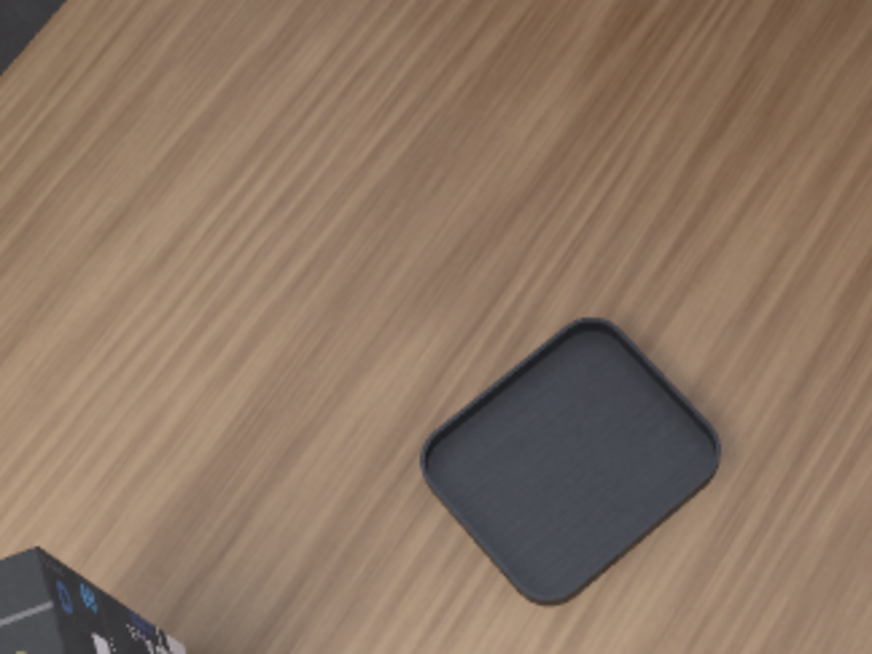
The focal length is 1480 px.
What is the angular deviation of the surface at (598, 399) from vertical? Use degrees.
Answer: 90°
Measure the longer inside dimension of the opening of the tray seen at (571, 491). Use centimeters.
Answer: 11.2 centimeters
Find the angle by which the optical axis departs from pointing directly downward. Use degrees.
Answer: 24°
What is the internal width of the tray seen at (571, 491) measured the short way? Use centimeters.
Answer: 9.6 centimeters
